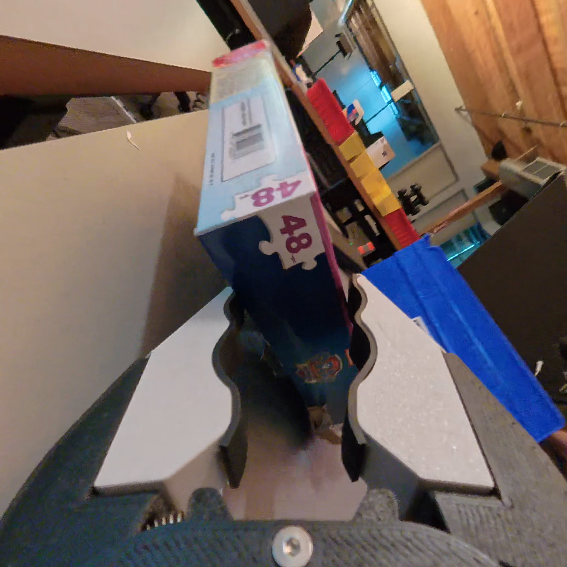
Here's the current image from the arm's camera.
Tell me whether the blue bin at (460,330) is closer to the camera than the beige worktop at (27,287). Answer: no
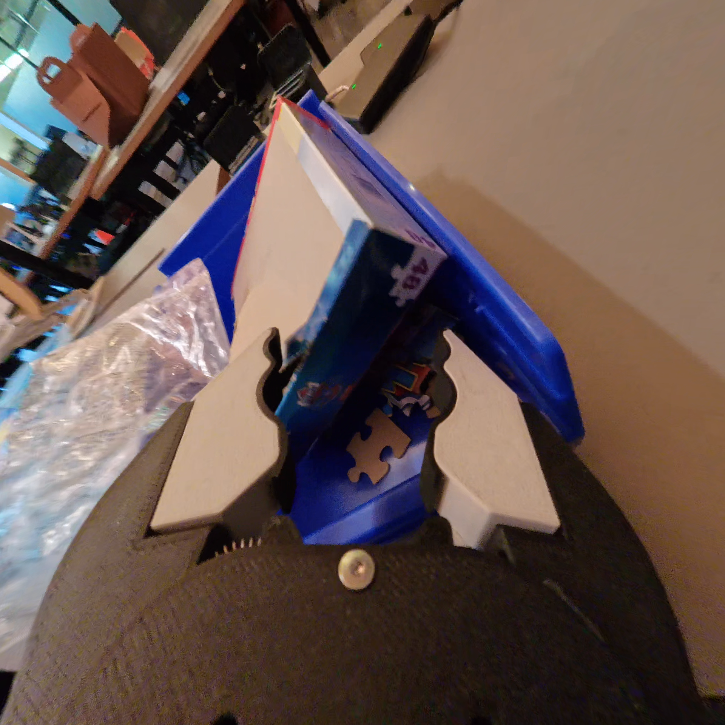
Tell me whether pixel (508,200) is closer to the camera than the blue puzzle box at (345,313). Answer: no
